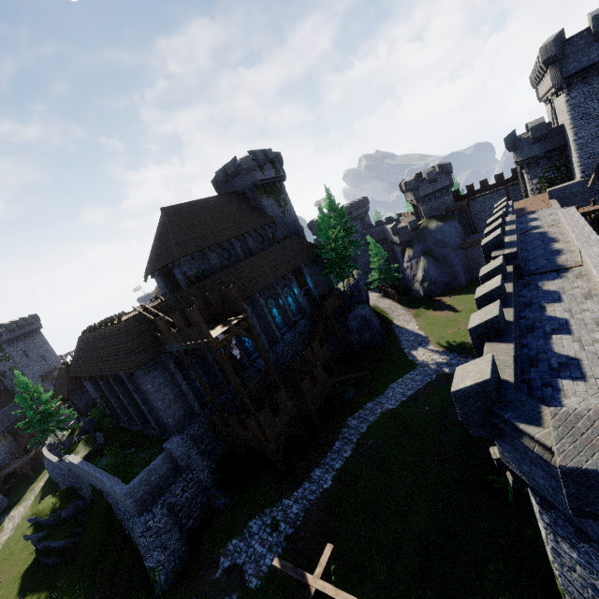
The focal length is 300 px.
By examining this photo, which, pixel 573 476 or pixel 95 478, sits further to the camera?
pixel 95 478

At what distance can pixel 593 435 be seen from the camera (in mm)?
6301

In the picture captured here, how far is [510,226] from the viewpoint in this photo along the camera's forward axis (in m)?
22.5

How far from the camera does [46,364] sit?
2371 inches

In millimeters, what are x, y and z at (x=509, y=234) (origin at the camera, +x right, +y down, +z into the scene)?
(14733, -4561, 21000)

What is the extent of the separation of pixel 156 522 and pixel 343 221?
36.2m

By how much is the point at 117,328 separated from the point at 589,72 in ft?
149

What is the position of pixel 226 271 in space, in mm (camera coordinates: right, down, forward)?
(-7363, -2767, 30016)

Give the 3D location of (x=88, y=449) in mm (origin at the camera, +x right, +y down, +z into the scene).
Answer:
(-19687, 14012, 27938)

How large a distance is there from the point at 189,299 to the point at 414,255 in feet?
121

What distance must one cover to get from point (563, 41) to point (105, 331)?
153 ft

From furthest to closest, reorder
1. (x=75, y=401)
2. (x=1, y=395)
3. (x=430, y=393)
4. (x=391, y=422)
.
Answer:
(x=1, y=395), (x=75, y=401), (x=430, y=393), (x=391, y=422)

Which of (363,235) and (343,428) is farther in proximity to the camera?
(363,235)

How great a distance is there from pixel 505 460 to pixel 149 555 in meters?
20.5

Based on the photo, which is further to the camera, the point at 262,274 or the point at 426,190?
the point at 426,190

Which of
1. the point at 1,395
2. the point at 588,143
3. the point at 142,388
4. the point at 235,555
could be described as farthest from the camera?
the point at 1,395

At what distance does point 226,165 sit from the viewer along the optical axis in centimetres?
3784

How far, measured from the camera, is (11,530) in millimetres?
34875

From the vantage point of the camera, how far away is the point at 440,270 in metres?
45.5

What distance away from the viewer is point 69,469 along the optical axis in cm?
2886

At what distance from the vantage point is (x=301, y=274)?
3697cm

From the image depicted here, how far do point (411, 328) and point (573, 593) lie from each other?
30355 mm

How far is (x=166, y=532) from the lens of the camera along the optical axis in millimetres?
18516
